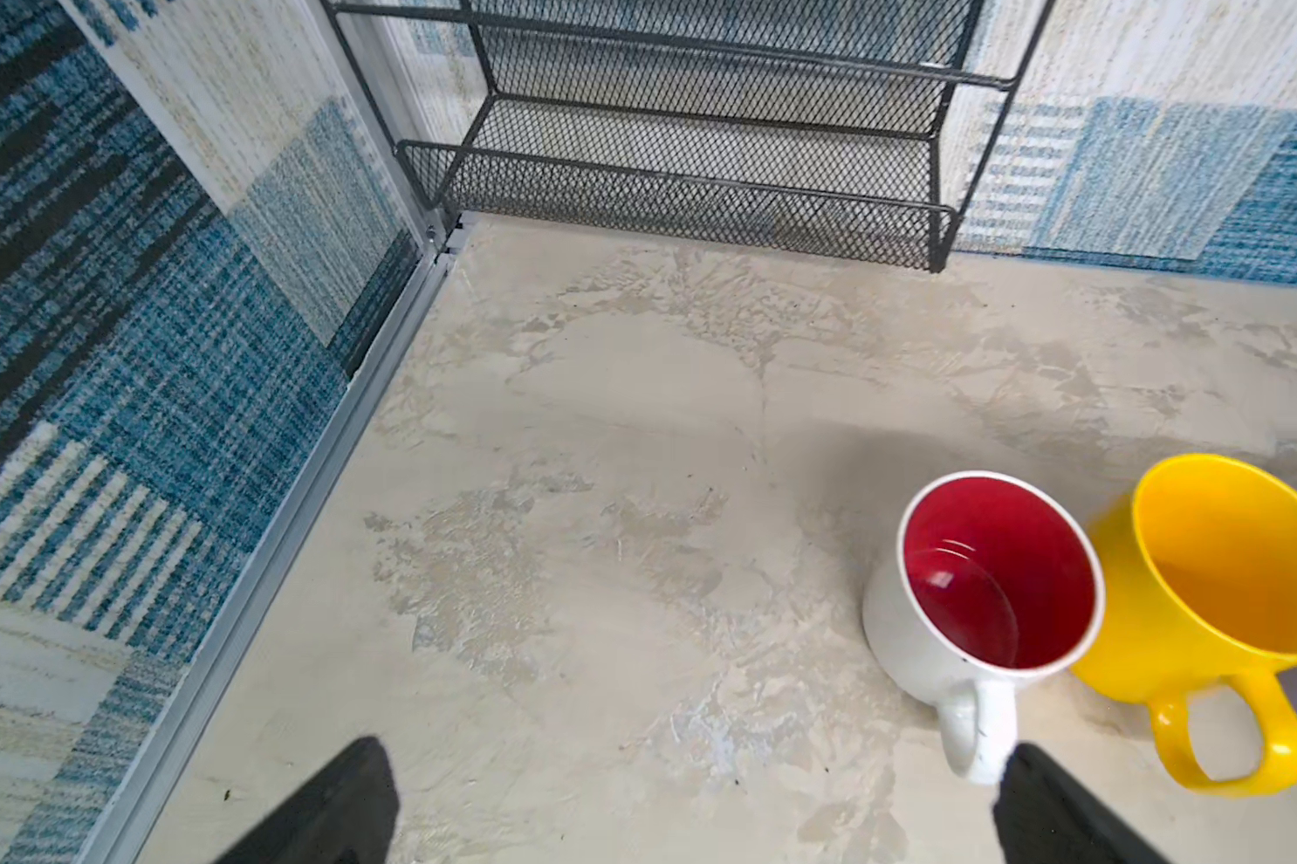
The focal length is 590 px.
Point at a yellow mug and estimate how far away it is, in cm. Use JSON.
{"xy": [1226, 563], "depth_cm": 27.0}
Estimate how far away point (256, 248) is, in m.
0.374
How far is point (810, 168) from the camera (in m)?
0.418
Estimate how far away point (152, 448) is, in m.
0.323
